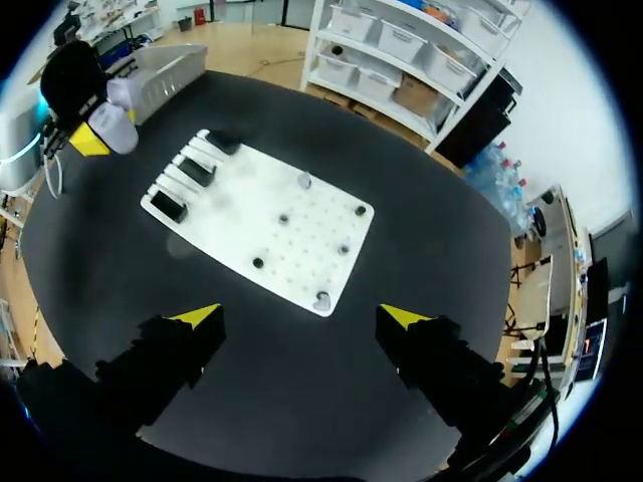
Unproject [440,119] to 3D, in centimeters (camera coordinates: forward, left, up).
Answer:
(140.0, -115.7, 100.5)

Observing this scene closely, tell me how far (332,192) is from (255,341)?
0.21 metres

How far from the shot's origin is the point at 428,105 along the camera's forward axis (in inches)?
48.12

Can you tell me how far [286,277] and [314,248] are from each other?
0.158ft

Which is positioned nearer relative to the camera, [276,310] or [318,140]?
[276,310]

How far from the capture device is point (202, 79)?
34.5 centimetres

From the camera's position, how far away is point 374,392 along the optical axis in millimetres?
208

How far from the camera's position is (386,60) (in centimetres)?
96.7

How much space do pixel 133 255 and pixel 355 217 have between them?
1.012ft

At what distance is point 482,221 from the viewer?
33.0 centimetres

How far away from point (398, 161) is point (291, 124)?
0.19m

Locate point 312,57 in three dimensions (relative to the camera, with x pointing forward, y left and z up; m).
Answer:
(1.168, -0.032, 1.308)

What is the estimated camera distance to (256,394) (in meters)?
0.19

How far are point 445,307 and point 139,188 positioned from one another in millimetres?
501

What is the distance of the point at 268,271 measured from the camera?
0.23 m

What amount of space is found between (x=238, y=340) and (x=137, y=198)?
0.25 m

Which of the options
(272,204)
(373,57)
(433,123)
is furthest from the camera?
(433,123)

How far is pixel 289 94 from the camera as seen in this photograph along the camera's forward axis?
353mm

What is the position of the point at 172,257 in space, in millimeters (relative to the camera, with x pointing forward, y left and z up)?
(225, 170, -29)

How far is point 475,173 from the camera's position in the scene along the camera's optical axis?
4.185 feet

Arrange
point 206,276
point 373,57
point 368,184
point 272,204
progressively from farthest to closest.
point 373,57 > point 368,184 > point 272,204 > point 206,276

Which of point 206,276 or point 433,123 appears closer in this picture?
point 206,276

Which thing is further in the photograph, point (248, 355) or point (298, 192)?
point (298, 192)
